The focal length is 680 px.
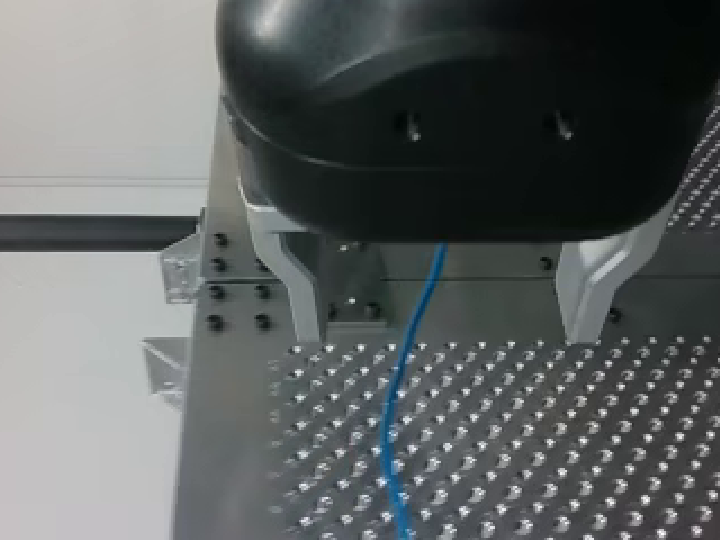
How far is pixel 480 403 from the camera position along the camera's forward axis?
1.325ft

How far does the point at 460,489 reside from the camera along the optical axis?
0.355 meters

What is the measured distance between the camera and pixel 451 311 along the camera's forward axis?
46.6cm

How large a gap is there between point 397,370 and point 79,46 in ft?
2.560

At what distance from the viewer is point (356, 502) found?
0.348 metres

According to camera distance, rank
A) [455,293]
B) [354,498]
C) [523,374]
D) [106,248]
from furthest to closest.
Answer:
[106,248], [455,293], [523,374], [354,498]

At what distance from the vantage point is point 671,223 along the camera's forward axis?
0.574m

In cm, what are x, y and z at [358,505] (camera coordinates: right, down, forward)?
(-0.1, 12.1, 34.9)

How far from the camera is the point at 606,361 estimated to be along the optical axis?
17.20 inches

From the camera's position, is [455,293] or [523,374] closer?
[523,374]

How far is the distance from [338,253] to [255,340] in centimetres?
10.3

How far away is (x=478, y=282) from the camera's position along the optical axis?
0.493 metres

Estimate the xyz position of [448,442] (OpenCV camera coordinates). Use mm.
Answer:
(50, 97, 378)

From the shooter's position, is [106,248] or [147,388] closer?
[147,388]

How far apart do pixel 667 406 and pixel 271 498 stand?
0.799 ft

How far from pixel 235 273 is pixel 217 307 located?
0.122ft

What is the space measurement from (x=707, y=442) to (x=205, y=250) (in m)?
0.352

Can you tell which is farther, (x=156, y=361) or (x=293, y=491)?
(x=156, y=361)

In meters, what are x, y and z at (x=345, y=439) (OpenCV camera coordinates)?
(-0.008, 0.094, 0.377)

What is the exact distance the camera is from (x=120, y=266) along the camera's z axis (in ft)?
1.746

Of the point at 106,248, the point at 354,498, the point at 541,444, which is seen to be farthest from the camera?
the point at 106,248

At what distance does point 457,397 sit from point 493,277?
0.404 ft

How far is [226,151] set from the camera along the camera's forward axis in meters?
0.611
